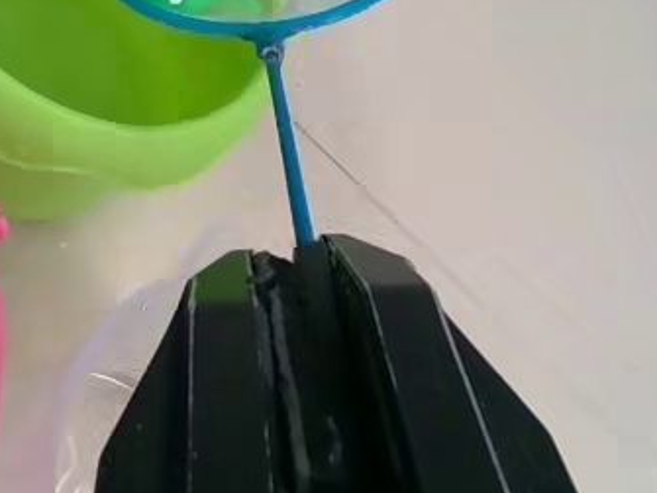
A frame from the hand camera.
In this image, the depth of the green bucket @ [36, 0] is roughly 24.9 centimetres.
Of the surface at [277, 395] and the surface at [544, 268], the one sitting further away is the surface at [544, 268].
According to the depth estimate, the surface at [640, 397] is 41.4 centimetres from the camera.
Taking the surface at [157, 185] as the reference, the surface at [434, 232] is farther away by 16.4 centimetres.
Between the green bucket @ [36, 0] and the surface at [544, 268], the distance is 27.2 centimetres.
